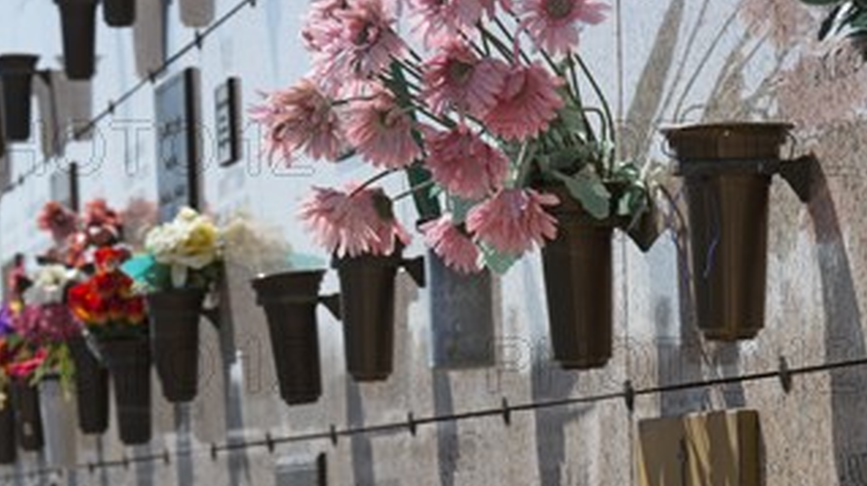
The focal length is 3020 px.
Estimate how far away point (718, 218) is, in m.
4.094
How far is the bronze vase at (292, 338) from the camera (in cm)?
660.7
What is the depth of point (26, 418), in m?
10.617
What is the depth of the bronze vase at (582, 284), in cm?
470.3
